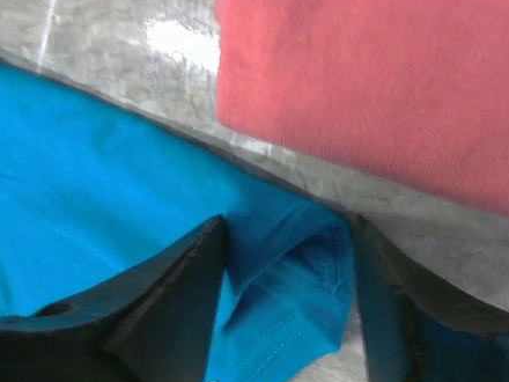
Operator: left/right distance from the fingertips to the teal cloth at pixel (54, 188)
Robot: left 0.104m
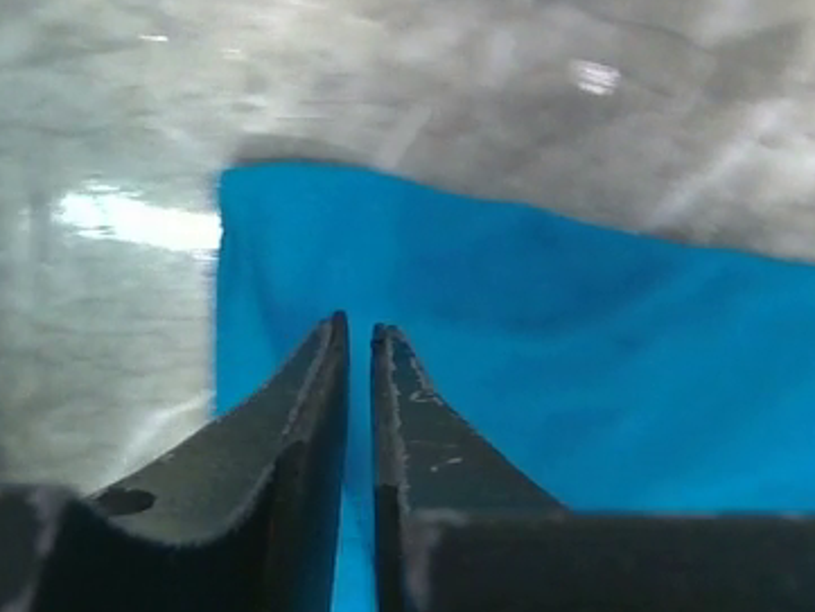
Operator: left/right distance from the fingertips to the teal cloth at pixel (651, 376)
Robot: right 0.060m
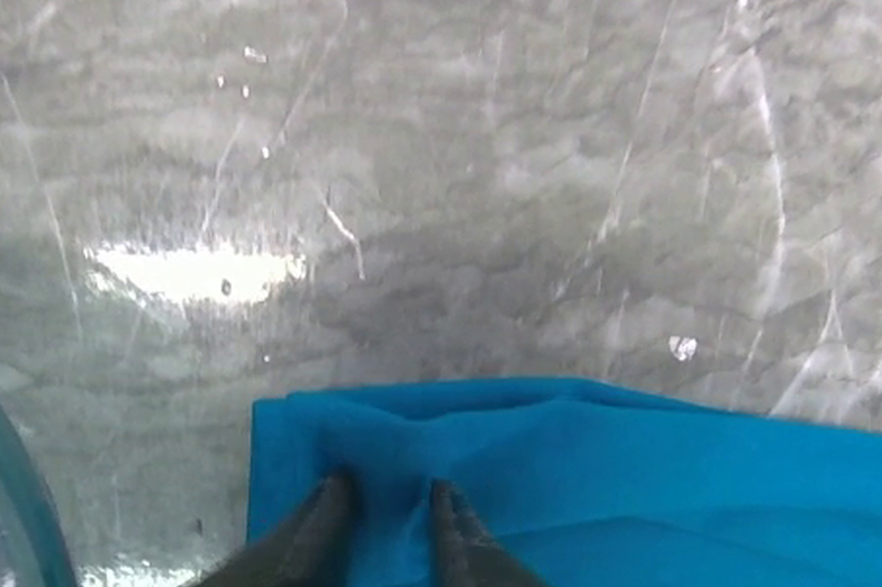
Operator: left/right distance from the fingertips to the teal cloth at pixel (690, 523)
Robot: right 0.074m
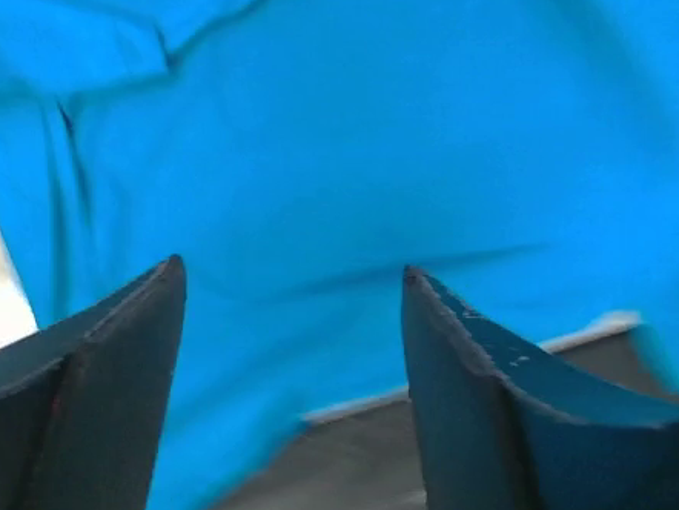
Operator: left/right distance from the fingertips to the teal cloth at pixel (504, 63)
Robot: right 0.113m
